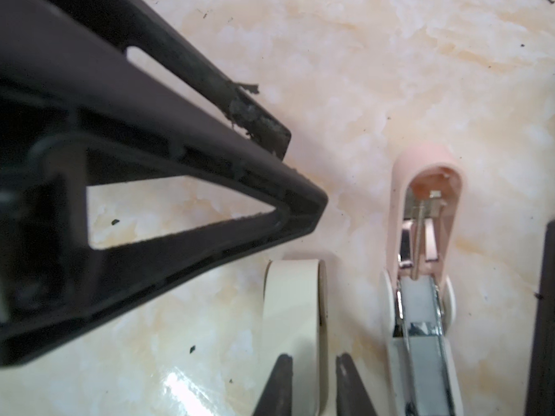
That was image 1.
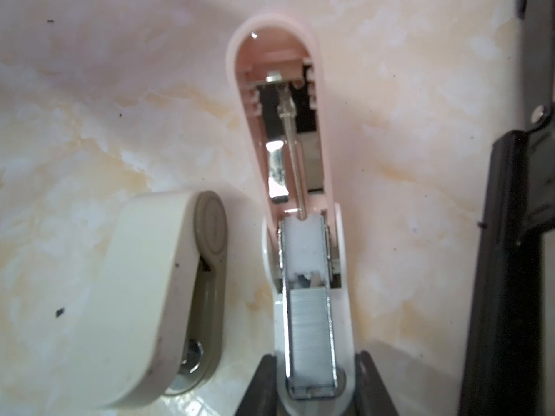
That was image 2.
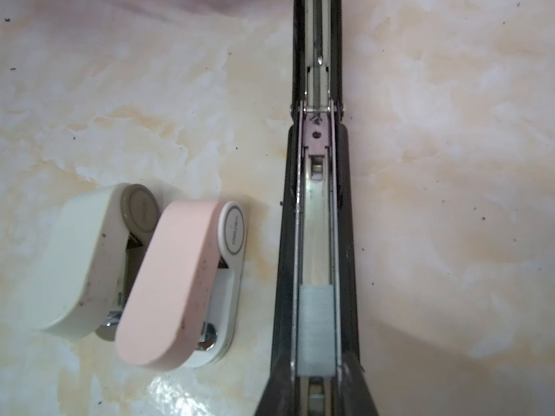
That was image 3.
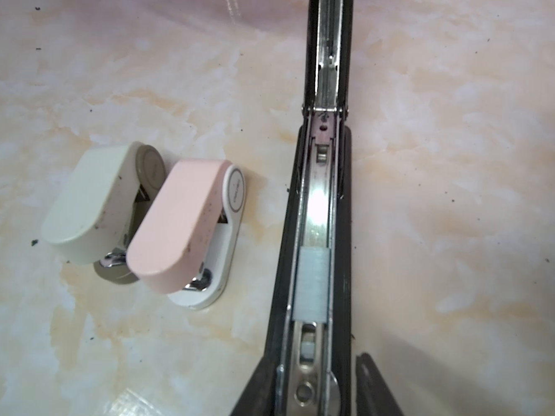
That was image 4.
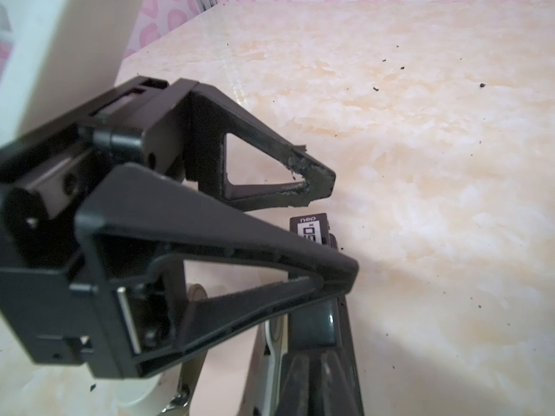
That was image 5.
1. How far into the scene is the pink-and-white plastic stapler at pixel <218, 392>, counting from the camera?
119 millimetres
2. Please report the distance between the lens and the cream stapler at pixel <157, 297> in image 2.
82 millimetres
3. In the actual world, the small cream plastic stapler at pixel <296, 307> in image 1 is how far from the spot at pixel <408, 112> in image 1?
141 millimetres
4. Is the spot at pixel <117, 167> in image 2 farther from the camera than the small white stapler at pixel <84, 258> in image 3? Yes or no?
yes
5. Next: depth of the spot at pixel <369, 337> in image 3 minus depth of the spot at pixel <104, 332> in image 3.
-21 millimetres
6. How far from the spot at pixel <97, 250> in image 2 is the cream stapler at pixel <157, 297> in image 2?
69 millimetres
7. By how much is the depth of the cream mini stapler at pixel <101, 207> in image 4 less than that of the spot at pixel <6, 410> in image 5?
59 millimetres
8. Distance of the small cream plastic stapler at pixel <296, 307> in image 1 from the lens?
112 millimetres
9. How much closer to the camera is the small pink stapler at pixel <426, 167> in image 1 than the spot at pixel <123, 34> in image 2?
101 millimetres
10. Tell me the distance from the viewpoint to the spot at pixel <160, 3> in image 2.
189 millimetres
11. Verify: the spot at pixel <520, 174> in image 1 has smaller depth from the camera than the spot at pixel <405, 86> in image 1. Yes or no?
yes
